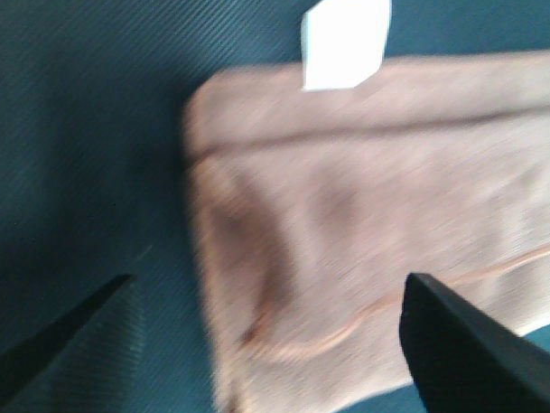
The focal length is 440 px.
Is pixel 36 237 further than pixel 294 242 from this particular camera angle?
No

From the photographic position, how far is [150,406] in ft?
0.506

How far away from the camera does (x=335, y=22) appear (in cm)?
17.3

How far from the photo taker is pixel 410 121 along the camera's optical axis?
0.635ft

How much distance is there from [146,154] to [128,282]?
5.1 cm

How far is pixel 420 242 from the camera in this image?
202 mm

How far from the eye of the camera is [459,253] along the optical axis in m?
0.212

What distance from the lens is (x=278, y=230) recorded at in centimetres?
17.0

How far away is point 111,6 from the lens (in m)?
0.140

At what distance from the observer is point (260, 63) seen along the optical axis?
162 millimetres

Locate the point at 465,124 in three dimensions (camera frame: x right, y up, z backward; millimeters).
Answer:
(88, 38, -206)

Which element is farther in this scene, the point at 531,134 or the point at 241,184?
the point at 531,134

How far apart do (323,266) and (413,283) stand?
0.068 metres

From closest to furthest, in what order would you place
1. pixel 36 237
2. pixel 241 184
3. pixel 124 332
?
pixel 124 332
pixel 36 237
pixel 241 184

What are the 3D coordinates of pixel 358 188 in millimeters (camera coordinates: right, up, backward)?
(35, 8, -185)

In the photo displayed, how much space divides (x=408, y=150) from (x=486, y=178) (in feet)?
0.159

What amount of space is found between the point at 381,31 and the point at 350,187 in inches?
2.59

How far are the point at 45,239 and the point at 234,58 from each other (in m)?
0.086

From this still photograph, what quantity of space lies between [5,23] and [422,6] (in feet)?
0.519

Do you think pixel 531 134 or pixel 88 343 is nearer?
pixel 88 343

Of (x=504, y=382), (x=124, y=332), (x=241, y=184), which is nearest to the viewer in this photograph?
(x=504, y=382)

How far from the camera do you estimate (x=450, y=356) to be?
0.096m

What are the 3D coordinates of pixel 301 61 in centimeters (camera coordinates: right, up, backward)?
(1.0, 5.5, -16.8)
